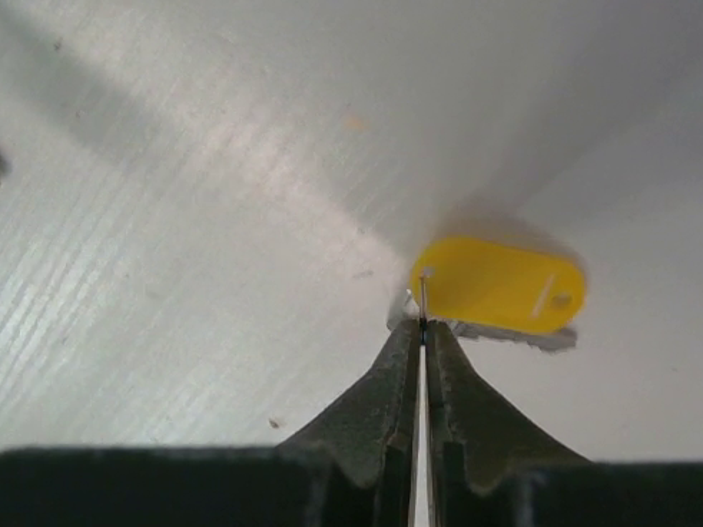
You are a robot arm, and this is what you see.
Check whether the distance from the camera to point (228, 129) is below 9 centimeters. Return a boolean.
false

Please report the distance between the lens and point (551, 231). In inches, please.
5.9 inches

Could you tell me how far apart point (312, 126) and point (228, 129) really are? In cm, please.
1.9 centimeters

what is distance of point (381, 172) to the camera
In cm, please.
14.4 centimeters

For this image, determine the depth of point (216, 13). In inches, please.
5.0 inches

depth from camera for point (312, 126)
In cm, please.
13.9 centimeters

